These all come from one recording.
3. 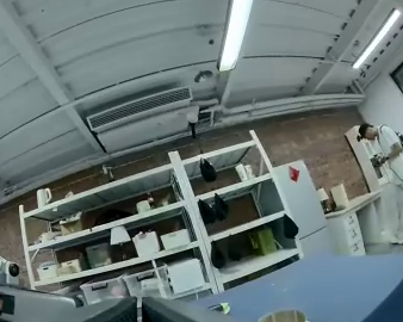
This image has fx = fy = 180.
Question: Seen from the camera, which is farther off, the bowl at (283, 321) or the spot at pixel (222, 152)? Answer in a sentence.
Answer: Comparing the spot at pixel (222, 152) and the bowl at (283, 321), the more distant object is the spot at pixel (222, 152).

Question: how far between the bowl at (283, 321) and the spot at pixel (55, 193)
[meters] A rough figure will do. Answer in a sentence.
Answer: The bowl at (283, 321) and the spot at pixel (55, 193) sit about 2.9m from each other.

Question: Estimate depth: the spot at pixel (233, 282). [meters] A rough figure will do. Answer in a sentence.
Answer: Seen from the camera, the spot at pixel (233, 282) lies at a depth of 1.9m.

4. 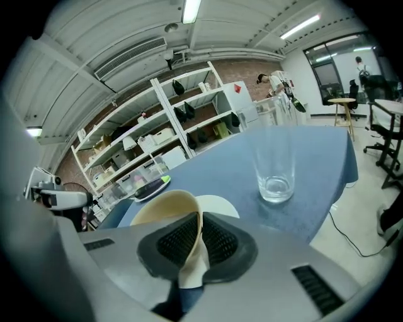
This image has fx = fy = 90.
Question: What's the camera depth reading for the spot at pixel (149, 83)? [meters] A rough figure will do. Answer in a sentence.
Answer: The estimated depth of the spot at pixel (149, 83) from the camera is 1.5m.

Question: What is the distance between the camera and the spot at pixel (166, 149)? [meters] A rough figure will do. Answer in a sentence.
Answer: The z-distance from the camera to the spot at pixel (166, 149) is 1.9m.

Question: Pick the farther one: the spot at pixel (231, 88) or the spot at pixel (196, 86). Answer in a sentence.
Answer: Of the two, the spot at pixel (231, 88) and the spot at pixel (196, 86), the farther is the spot at pixel (196, 86).

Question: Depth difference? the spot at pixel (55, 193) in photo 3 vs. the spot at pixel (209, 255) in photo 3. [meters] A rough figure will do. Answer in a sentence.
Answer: Compared with the spot at pixel (209, 255) in photo 3, the spot at pixel (55, 193) in photo 3 is farther from the lens by 0.5m.

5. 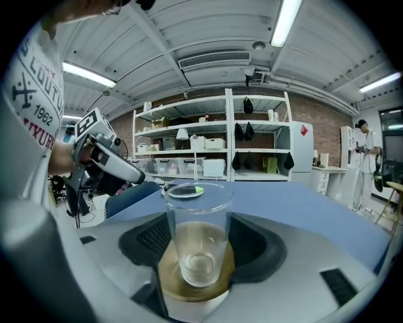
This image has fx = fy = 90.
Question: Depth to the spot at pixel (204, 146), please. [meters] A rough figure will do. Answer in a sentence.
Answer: Along the camera's viewing axis, the spot at pixel (204, 146) is 1.6m out.

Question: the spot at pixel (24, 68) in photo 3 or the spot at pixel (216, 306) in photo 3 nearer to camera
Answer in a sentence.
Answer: In the comparison between the spot at pixel (24, 68) in photo 3 and the spot at pixel (216, 306) in photo 3, the closer to the camera is the spot at pixel (216, 306) in photo 3.

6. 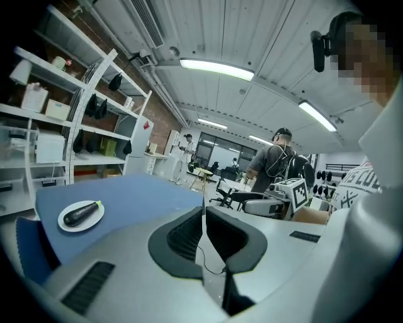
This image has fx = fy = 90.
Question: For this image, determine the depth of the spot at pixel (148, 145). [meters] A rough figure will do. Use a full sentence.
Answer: The distance from the camera to the spot at pixel (148, 145) comes out to 2.8m.

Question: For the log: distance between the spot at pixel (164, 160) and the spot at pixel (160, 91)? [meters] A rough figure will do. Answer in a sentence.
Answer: The distance separating the spot at pixel (164, 160) and the spot at pixel (160, 91) is roughly 2.2m.

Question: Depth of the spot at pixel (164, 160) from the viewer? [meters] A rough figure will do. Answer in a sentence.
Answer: From the viewpoint of this photo, the spot at pixel (164, 160) is 3.2m away.

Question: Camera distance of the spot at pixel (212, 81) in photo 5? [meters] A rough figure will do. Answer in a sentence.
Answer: Measured from the camera, the spot at pixel (212, 81) in photo 5 is 1.7m away.

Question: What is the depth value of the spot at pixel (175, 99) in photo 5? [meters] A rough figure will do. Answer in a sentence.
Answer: The depth of the spot at pixel (175, 99) in photo 5 is 2.1m.

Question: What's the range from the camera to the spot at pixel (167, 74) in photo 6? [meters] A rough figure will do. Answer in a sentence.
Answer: Seen from the camera, the spot at pixel (167, 74) in photo 6 lies at a depth of 1.9m.

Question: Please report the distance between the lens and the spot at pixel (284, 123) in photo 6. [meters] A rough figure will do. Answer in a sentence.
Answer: In camera coordinates, the spot at pixel (284, 123) in photo 6 has a depth of 2.3m.

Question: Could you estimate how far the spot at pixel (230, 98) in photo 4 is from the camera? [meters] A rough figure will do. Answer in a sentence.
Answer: The camera depth at the spot at pixel (230, 98) in photo 4 is 1.4m.

